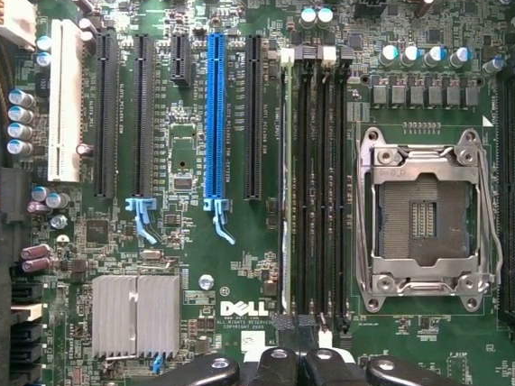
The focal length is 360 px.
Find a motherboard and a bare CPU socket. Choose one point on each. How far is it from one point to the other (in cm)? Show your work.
Motherboard: pixel (259, 271), depth ≈ 20.0 cm
Bare CPU socket: pixel (422, 213), depth ≈ 20.0 cm
Difference in the image plane ≈ 9.8 cm
Depth difference = 20.0 − 20.0 = 0.0 cm
Total distance = √(difference in the image plane² + depth difference²) = √(9.8² + 0.0²) = 9.8 cm
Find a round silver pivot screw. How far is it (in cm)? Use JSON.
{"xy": [221, 363], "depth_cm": 8.4}
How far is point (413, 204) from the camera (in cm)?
20.0
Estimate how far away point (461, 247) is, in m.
0.200
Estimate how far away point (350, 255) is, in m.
0.200
